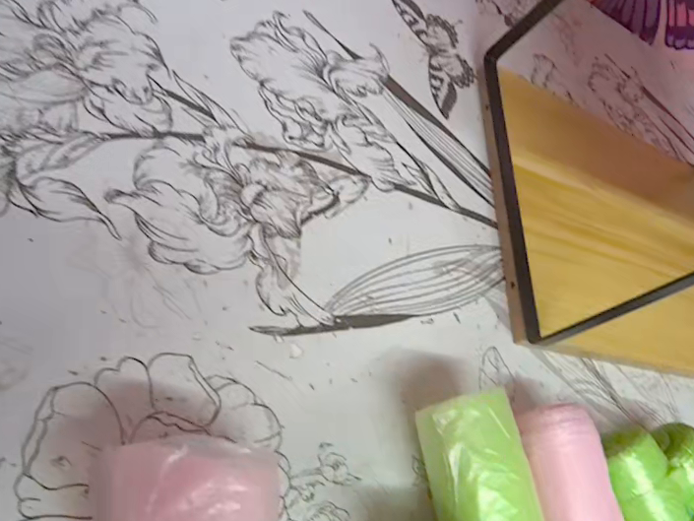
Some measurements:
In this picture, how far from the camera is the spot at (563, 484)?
I'd say 32 centimeters.
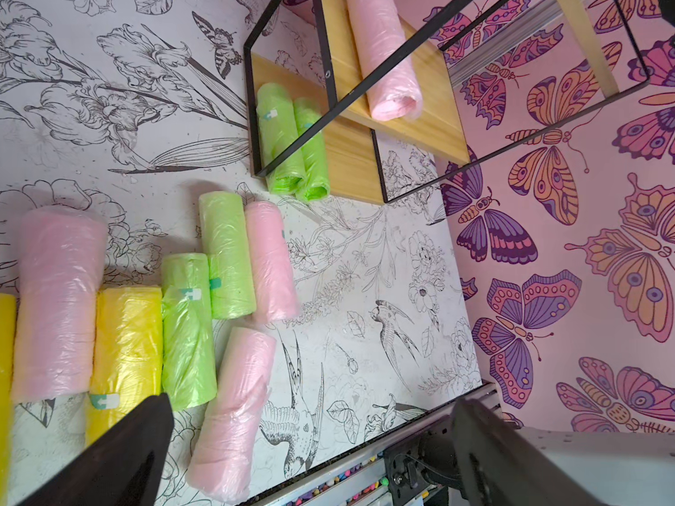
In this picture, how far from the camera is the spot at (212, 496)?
I'd say 26 centimeters.
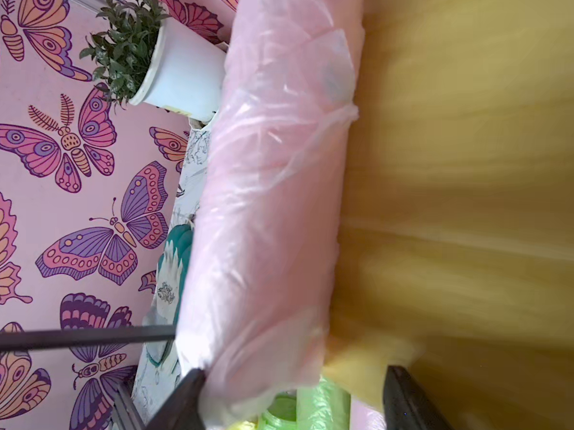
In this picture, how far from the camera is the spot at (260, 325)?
I'd say 10 centimeters.
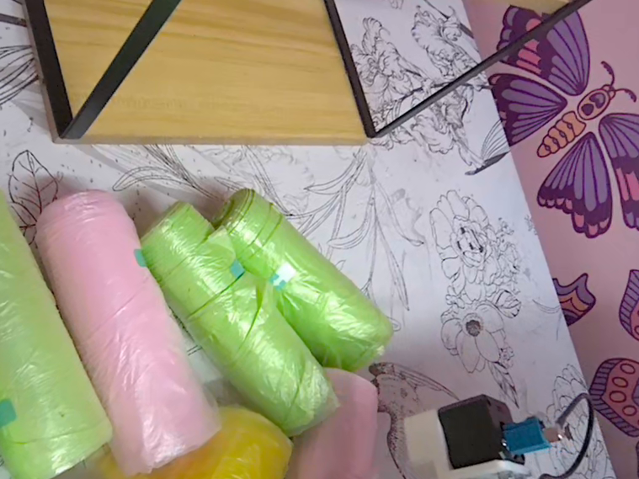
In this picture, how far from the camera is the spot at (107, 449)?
I'd say 27 centimeters.
